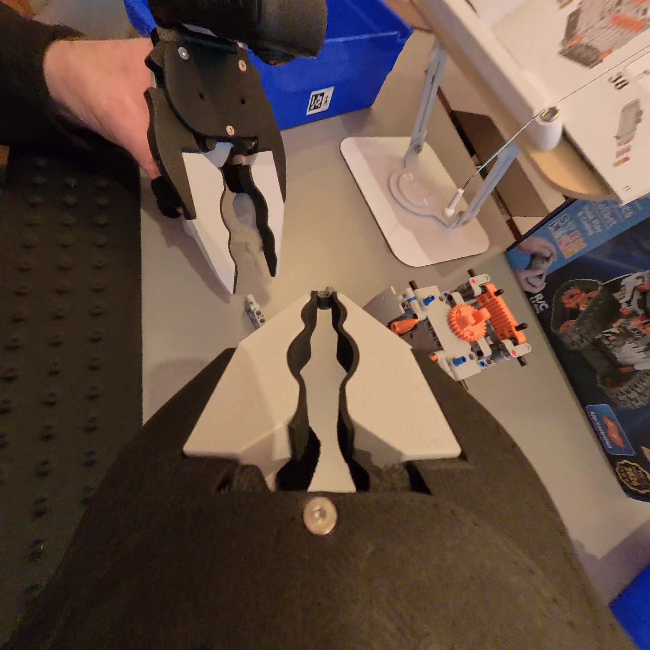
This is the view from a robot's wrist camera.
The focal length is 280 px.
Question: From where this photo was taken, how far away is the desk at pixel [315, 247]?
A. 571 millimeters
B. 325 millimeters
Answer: B

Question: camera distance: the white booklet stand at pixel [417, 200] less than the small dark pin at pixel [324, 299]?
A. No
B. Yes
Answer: A

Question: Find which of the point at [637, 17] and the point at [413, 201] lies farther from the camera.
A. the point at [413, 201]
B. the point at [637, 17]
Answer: A

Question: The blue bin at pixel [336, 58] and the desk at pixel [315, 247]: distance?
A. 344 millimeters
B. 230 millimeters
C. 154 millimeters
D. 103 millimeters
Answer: B

